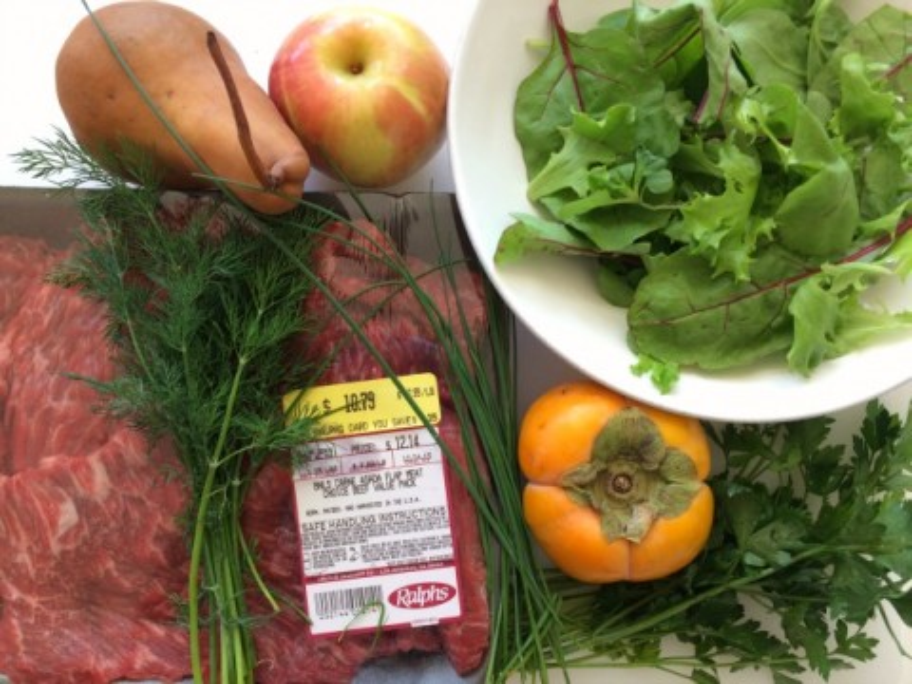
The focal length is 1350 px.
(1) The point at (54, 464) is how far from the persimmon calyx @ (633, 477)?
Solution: approx. 22.6cm
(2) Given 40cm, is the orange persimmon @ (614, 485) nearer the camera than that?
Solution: nope
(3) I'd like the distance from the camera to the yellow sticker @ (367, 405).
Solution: approx. 53.1cm
